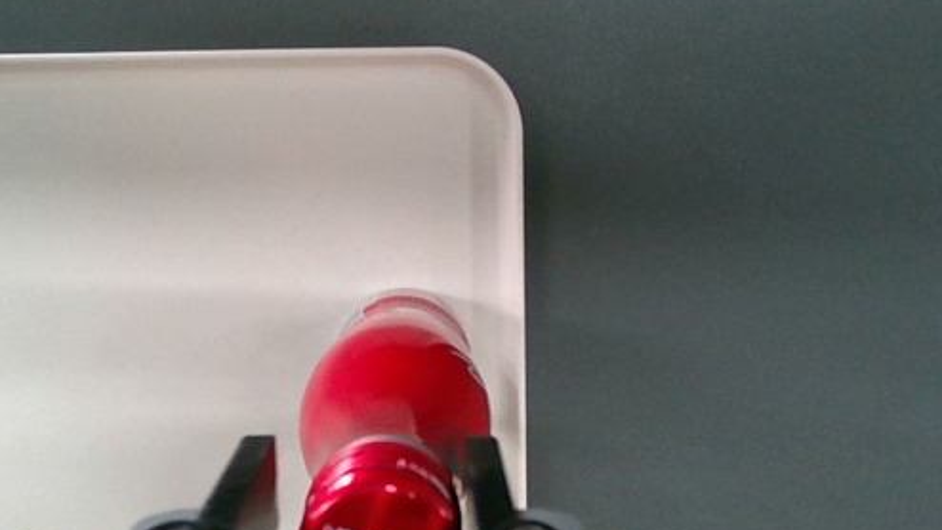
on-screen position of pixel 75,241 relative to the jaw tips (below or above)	above
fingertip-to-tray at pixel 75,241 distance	198 millimeters
